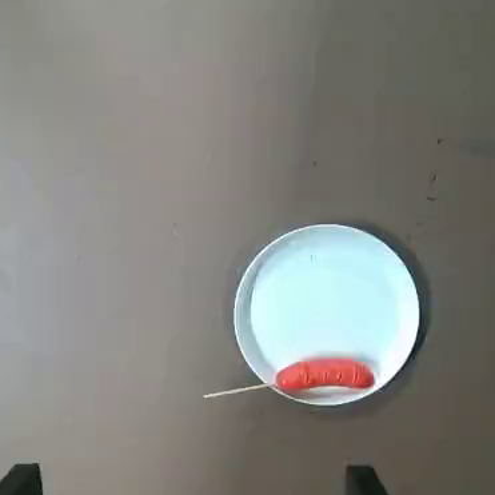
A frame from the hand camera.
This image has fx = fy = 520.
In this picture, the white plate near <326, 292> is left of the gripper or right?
That's right.

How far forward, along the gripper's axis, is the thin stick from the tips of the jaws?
Approx. 15 inches.

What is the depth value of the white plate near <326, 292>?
Somewhere near 21 inches.

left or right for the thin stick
Right, I think.

